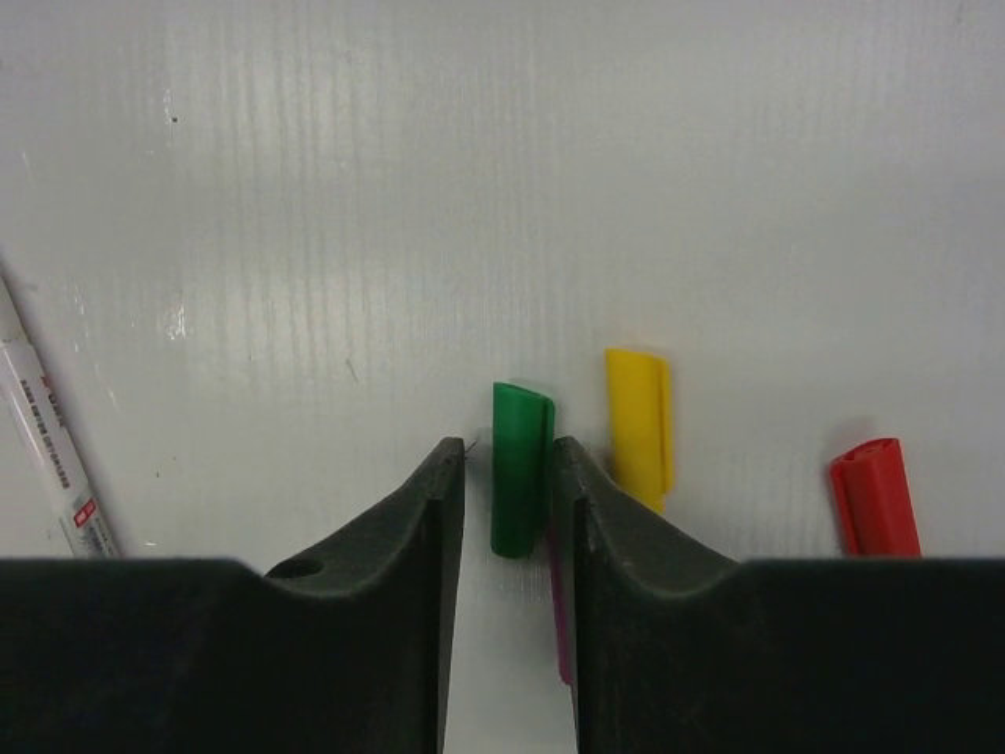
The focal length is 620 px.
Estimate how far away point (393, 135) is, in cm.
14.7
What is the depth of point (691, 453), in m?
0.146
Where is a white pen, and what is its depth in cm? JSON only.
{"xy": [25, 388], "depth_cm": 16.1}
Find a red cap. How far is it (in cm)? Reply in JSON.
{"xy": [867, 475], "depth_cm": 13.3}
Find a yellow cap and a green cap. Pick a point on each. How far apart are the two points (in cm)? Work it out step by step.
Yellow cap: pixel (636, 376), depth ≈ 13.8 cm
Green cap: pixel (522, 412), depth ≈ 14.4 cm
Gap across the image ≈ 2.7 cm
Depth gap = 14.4 - 13.8 = 0.6 cm
Distance = √(gap across the image² + depth gap²) = √(2.7² + 0.6²) = 2.8 cm
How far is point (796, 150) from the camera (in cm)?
13.5
